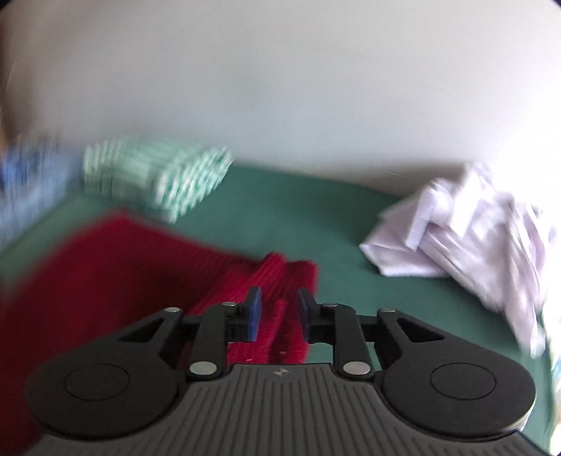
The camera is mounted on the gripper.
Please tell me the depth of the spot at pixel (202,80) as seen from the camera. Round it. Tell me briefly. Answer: Approximately 39 cm.
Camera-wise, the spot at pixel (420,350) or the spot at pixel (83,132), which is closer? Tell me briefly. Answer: That's the spot at pixel (420,350).
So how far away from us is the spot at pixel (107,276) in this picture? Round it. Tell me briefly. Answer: Maybe 22 cm.
